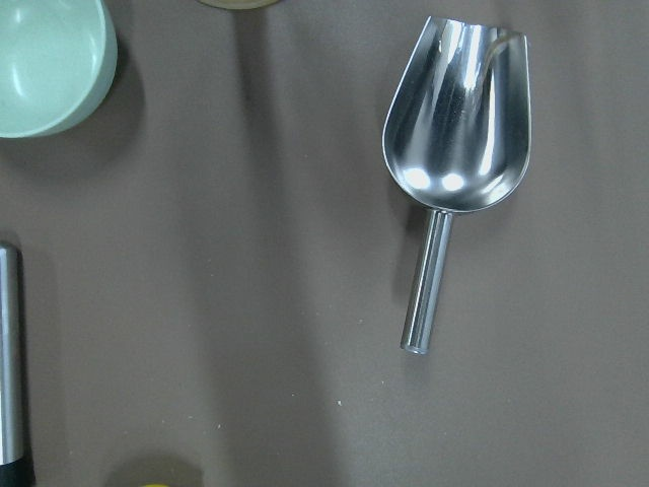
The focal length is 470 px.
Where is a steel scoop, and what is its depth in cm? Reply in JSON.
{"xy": [456, 100], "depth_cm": 32.7}
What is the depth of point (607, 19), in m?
0.336
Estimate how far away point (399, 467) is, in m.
0.358
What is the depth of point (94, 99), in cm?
33.0
